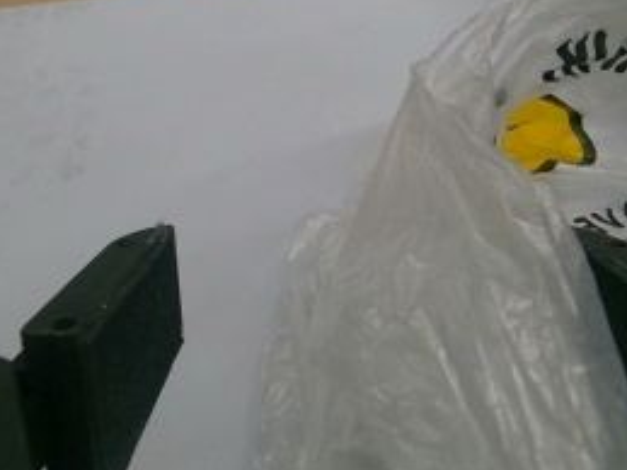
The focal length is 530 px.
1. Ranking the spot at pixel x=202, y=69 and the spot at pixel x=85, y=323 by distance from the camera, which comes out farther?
Probably the spot at pixel x=202, y=69.
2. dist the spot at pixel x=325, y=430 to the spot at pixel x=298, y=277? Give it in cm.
Around 6.6 centimetres, point to point.
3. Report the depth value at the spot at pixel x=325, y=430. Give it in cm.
The depth is 17.6 centimetres.
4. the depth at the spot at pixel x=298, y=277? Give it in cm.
I'd say 22.0 centimetres.
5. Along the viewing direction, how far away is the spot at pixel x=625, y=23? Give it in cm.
20.1 centimetres.
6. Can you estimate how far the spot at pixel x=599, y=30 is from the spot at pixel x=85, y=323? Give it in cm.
Close to 21.4 centimetres.
